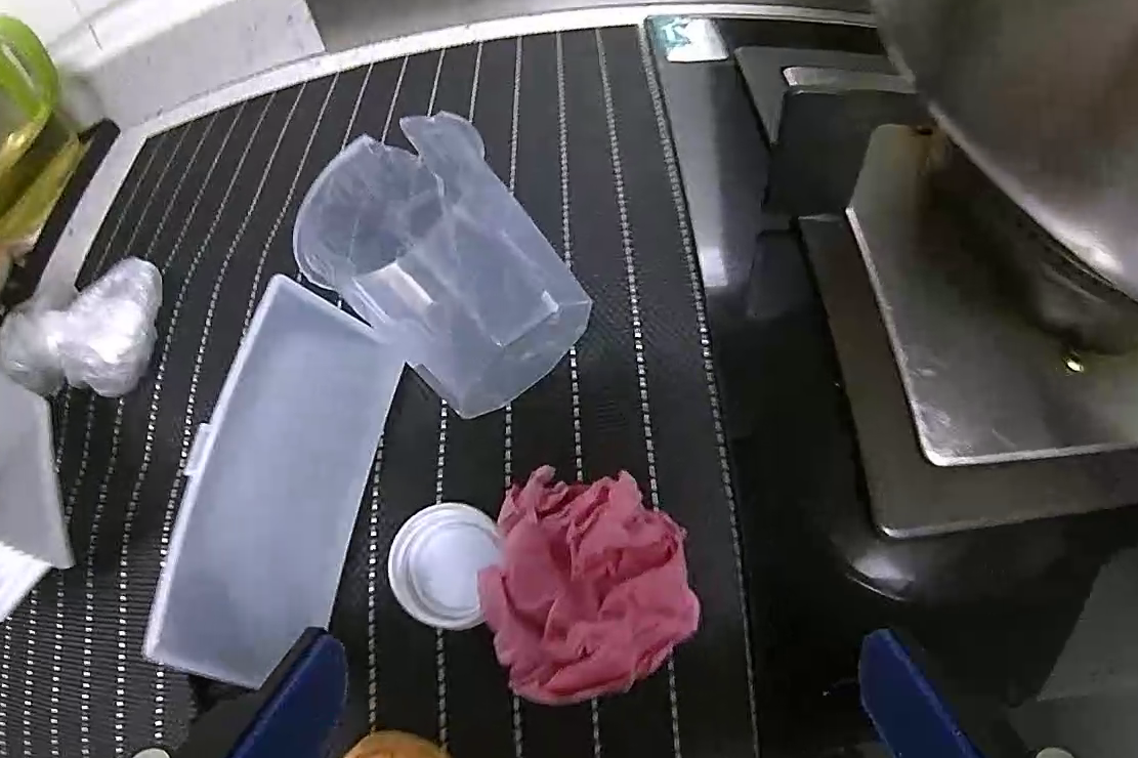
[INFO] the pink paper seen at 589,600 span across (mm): 47
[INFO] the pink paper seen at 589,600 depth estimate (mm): 134
